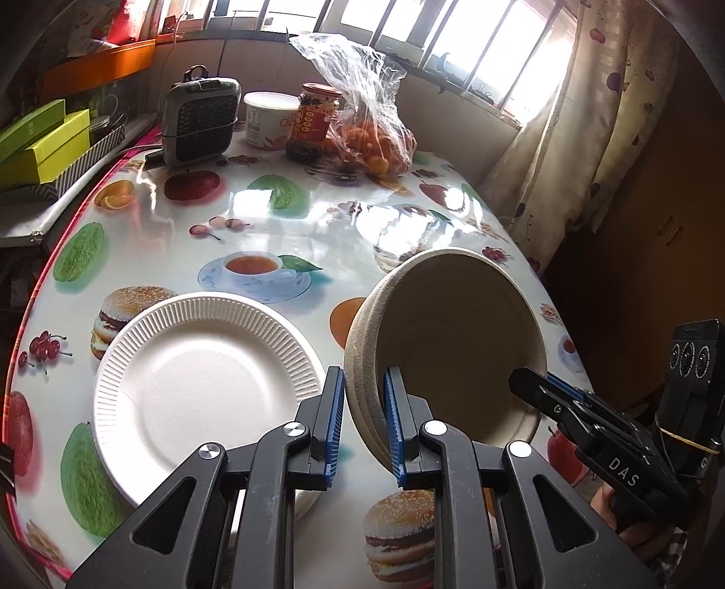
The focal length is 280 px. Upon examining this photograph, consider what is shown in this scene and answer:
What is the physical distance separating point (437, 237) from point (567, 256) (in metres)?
0.85

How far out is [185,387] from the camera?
167 mm

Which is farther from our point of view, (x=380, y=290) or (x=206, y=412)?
(x=206, y=412)

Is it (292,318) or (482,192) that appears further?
(482,192)

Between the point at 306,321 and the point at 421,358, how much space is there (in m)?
0.11

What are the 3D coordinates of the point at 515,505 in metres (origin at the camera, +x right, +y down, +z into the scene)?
(0.039, 0.050, 0.048)

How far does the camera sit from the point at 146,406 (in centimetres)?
14.9

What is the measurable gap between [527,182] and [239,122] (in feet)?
2.31

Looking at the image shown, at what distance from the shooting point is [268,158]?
39.7 centimetres

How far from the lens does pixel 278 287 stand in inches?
10.07

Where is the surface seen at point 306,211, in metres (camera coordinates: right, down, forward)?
(-0.070, -0.118, 0.338)

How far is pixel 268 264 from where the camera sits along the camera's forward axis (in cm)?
26.7

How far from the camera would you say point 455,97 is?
0.57m

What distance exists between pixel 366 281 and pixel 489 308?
152mm

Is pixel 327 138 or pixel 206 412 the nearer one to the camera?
pixel 206 412

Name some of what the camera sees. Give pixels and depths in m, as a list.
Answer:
- white plate (200,385): 0.171 m
- tan bowl (458,335): 0.182 m
- table (290,218): 0.321 m

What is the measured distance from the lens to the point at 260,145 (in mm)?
410

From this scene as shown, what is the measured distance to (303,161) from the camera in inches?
16.50
